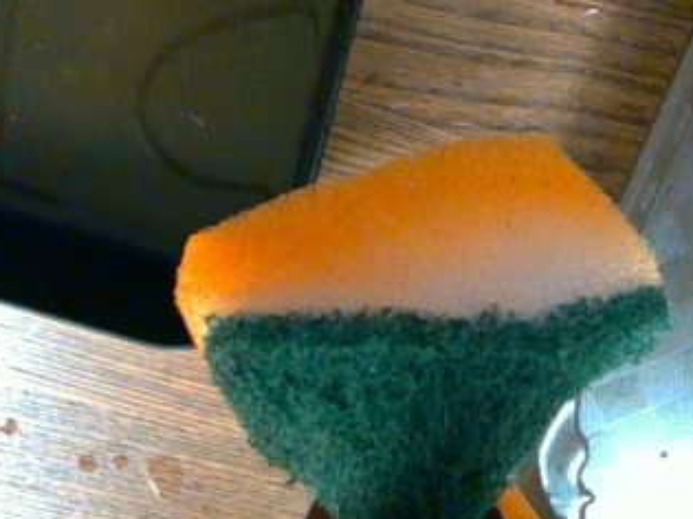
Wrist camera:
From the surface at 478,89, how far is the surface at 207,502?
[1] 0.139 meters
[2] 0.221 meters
1

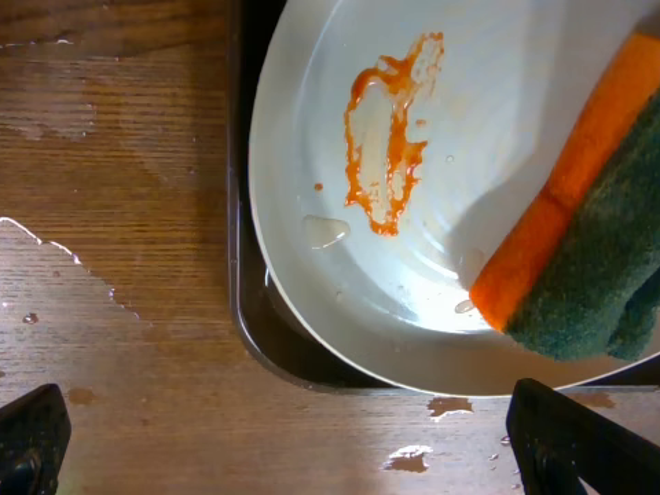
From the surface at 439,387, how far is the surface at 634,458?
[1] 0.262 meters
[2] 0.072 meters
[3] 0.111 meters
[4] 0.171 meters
3

